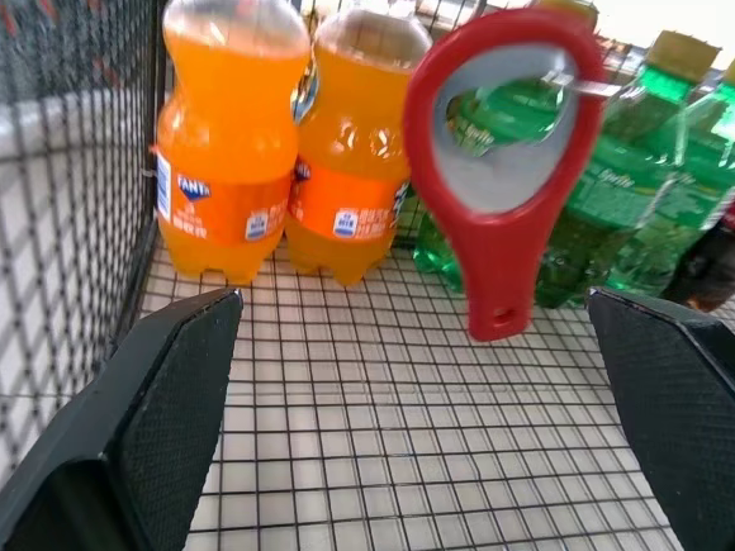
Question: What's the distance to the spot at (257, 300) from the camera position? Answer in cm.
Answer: 26.7 cm

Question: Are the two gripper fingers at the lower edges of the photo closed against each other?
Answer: No, the two gripper fingers are spread apart.

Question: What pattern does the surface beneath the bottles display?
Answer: The surface displays a grid pattern formed by thin, dark crossing wires.

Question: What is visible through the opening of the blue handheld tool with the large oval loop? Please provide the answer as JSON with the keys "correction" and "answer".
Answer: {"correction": "The tool with the large oval loop is red, not blue.", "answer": "Part of a green bottle is visible through the opening."}

